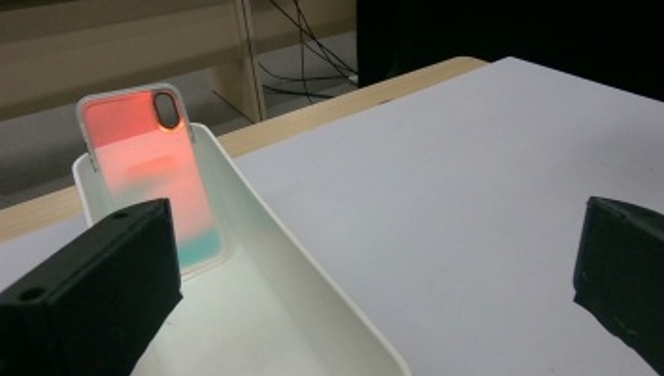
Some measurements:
### Give the depth of point (70, 121) relative to the camera. Answer in a sentence.
That's 82.9 inches.

### Give the depth of point (19, 87) relative to the camera. Answer in a sentence.
That's 53.7 inches.

### Give the depth of point (606, 144) relative to the camera. Answer in a sentence.
That's 18.1 inches.

### Give the depth of point (566, 235) relative to the camera. Answer in a sentence.
That's 13.7 inches.

